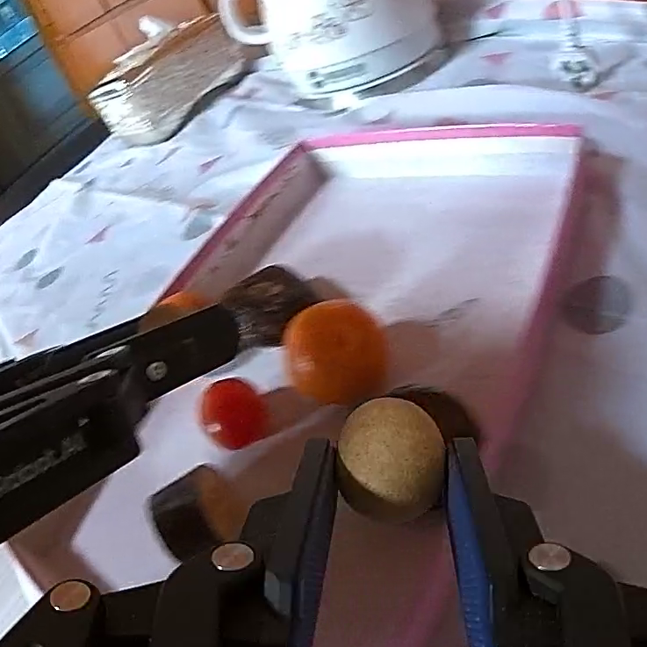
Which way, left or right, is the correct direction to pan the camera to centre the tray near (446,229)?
right

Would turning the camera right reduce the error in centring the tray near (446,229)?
yes

